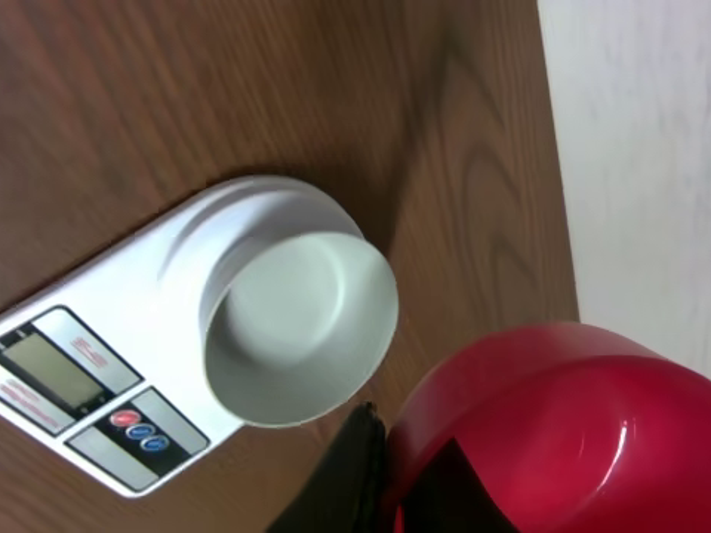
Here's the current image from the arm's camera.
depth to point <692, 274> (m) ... 0.426
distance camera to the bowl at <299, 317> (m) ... 0.319
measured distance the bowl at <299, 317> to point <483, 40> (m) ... 0.255
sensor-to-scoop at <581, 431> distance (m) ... 0.113
